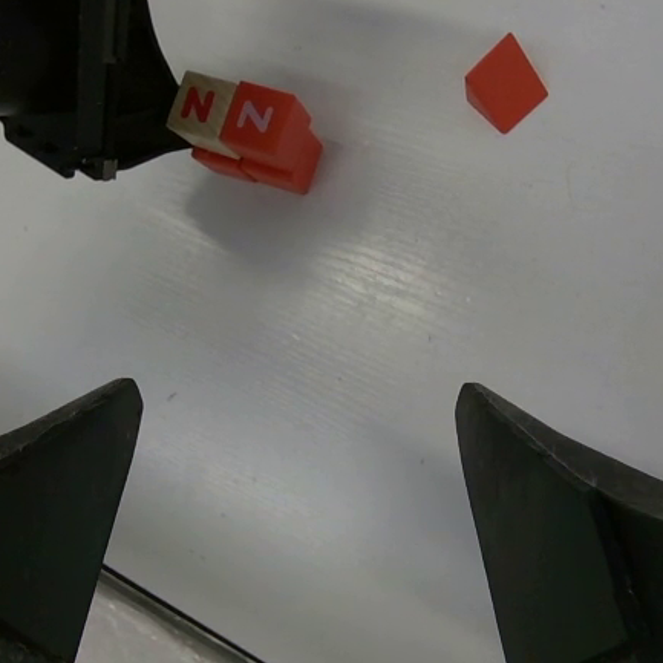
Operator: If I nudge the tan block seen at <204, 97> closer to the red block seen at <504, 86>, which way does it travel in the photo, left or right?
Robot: right
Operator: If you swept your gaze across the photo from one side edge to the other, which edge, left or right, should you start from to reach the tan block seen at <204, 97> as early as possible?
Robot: left
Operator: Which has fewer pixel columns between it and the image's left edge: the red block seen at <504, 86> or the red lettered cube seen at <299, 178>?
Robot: the red lettered cube
